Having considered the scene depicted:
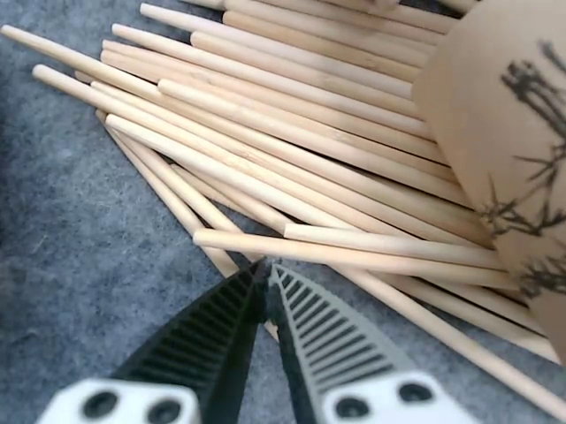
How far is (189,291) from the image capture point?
136 mm

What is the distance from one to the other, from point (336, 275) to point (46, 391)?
105 millimetres

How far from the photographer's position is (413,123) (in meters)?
0.126

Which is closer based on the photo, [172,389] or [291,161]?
[172,389]

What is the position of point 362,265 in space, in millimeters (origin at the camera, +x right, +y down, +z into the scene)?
(24, 16, 120)

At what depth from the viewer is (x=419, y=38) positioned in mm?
133

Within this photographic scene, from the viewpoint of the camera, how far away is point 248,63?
0.133m

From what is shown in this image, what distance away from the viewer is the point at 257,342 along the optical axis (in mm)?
133

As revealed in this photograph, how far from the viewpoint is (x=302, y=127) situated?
129 mm

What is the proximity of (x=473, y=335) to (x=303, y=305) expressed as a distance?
0.064m

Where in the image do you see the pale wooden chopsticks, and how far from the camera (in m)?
[265,133], 0.130 m

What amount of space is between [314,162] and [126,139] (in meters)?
0.065

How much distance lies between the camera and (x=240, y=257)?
13.6 cm

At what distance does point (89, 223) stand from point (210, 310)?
6.5cm

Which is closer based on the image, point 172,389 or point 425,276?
point 172,389

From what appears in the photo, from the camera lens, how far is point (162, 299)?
13.6cm

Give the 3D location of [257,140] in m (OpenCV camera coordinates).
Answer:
(-0.008, -0.023, 0.129)
